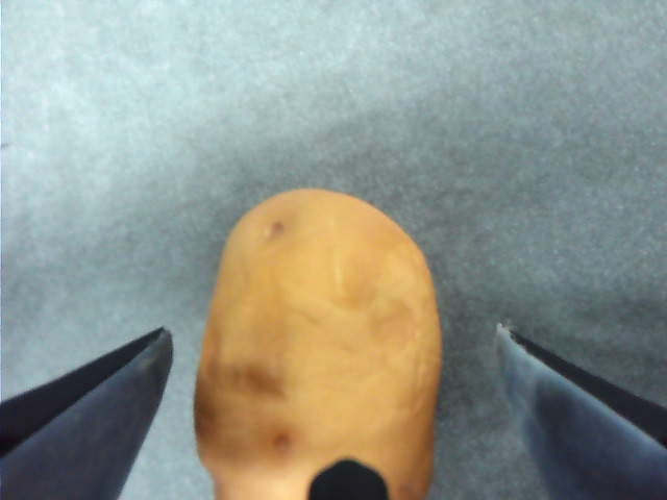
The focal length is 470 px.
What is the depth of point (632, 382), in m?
0.13
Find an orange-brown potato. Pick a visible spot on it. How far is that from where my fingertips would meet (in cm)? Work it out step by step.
Where the fingertips would meet: pixel (341, 339), depth ≈ 13.4 cm
Orange-brown potato: pixel (324, 344), depth ≈ 9.6 cm
Forward = object depth - fingertip depth = 9.6 - 13.4 = -3.8 cm
Right of the fingertips ≈ -0.3 cm
Down from the fingertips ≈ -0.6 cm
Distance = √(forward² + right² + down²) = √((-3.8)² + (-0.3)² + (-0.6)²) = 3.9 cm
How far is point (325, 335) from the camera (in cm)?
9.6
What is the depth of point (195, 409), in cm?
10.6
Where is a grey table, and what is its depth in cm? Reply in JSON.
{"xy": [125, 125], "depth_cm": 16.9}
